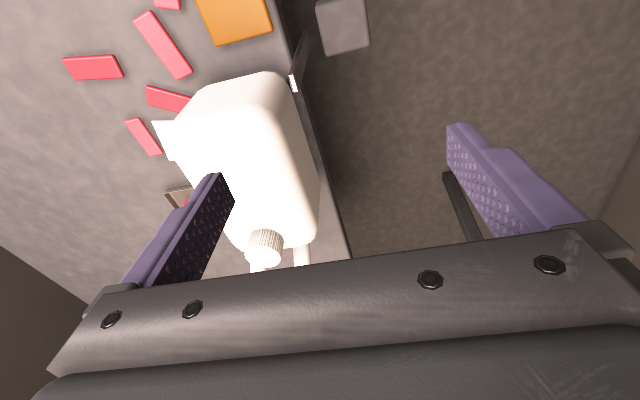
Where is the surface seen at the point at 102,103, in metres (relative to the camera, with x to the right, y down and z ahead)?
(-0.525, -0.233, 0.728)

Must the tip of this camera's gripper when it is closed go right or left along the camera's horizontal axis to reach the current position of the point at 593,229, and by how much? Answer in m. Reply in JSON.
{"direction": "right", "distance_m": 0.059}

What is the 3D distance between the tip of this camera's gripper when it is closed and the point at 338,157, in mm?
1533

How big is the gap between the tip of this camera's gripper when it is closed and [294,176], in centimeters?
43.5

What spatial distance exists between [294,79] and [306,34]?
0.193 meters

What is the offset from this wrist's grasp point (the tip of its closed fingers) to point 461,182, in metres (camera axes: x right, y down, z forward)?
(0.054, 0.009, -0.024)

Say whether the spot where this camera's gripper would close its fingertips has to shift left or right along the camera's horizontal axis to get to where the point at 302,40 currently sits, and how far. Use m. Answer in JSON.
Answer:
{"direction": "left", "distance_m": 0.035}

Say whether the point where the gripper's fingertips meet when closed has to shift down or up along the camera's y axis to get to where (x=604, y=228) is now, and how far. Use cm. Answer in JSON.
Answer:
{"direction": "down", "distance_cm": 2.3}

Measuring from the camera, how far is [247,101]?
0.512 metres

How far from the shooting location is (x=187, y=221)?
0.123m

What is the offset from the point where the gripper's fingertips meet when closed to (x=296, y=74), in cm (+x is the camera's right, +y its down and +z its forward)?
(-3.7, -15.1, 25.2)

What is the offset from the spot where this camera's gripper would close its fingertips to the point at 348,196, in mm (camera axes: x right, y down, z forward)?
(170, -5, 1706)

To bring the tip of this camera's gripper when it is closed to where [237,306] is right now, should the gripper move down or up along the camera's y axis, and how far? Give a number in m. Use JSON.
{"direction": "down", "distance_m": 0.039}

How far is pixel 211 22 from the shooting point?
1.921 ft

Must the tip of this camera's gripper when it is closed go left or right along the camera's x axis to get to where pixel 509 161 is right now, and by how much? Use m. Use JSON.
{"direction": "right", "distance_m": 0.059}

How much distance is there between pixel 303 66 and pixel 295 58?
0.083ft

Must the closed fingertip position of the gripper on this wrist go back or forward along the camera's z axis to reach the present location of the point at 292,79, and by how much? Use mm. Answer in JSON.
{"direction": "forward", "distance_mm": 245}

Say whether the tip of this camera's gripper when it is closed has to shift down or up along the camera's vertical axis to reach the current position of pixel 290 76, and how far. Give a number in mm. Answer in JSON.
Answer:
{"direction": "up", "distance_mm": 145}

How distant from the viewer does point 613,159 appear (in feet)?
5.215
